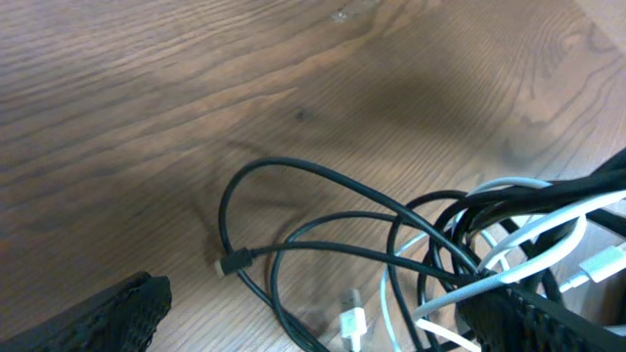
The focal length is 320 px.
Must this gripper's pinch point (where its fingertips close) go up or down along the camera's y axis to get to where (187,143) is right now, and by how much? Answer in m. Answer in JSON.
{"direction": "up", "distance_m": 0.057}

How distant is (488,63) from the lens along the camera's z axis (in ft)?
1.363

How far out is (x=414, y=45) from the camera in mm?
369

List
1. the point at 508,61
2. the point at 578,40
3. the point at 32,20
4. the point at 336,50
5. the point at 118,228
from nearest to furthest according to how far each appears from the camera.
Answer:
the point at 118,228
the point at 32,20
the point at 336,50
the point at 508,61
the point at 578,40

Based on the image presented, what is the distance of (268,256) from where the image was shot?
0.726ft

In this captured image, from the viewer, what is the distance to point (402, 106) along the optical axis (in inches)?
12.77

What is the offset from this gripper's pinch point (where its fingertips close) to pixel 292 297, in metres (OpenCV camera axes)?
(-0.014, 0.050, 0.122)

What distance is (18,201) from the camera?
18.0 centimetres

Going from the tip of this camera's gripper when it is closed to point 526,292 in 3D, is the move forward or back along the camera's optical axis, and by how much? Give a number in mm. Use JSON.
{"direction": "back", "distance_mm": 17}

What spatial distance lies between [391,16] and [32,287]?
40.4cm

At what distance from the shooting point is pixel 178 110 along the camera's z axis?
0.771 ft

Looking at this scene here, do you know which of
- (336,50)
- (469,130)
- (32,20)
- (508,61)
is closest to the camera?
(32,20)

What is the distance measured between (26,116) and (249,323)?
19.1cm

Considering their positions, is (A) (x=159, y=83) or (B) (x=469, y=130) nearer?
(A) (x=159, y=83)

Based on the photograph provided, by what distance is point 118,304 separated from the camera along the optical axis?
0.074m

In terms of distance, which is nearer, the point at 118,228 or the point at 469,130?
the point at 118,228

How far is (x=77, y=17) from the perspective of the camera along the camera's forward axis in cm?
23.3

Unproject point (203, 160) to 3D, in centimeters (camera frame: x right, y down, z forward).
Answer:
(-8.0, -1.1, 22.9)

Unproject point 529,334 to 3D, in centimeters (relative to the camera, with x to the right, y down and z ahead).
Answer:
(4.7, 3.5, 6.9)

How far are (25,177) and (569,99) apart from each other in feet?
2.039

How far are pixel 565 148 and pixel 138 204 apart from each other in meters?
0.491

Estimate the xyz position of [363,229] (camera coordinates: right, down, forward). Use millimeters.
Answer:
(39, 43, 257)

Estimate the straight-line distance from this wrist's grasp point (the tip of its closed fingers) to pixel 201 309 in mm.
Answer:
130

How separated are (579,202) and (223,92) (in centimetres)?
23.5

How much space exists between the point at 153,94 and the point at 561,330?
0.841ft

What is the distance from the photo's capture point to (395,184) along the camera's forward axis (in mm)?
285

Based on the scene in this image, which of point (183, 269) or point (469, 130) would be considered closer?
point (183, 269)
